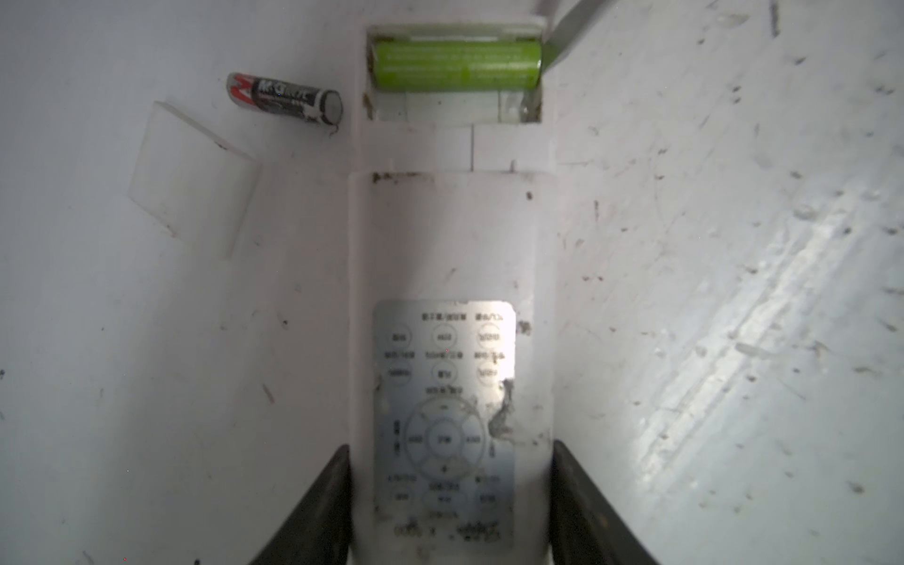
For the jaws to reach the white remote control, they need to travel 0.1 centimetres right, 5.9 centimetres up and 1.1 centimetres forward.
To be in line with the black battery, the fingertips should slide 5.4 centimetres left.
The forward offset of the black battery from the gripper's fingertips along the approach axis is 6.0 centimetres.
